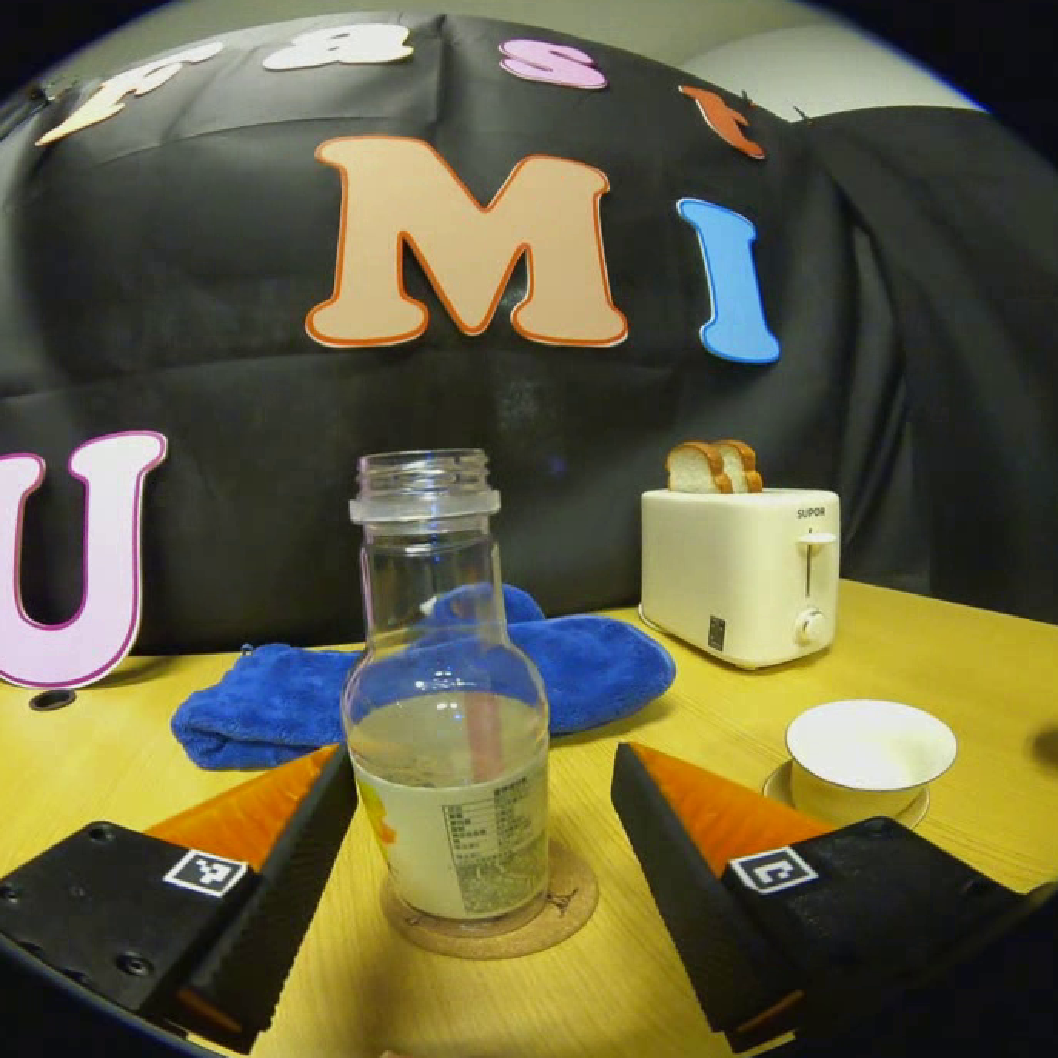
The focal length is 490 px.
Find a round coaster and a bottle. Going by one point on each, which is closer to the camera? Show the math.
Round coaster: pixel (572, 897), depth ≈ 14.8 cm
Bottle: pixel (442, 692), depth ≈ 11.7 cm
Compare the depths: 11.7 < 14.8
Answer: bottle
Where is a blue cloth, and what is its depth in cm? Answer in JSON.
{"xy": [264, 715], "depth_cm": 26.7}
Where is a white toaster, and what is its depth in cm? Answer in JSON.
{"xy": [743, 550], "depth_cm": 34.1}
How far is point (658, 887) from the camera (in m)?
0.085
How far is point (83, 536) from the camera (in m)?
0.379
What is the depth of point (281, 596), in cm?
47.7
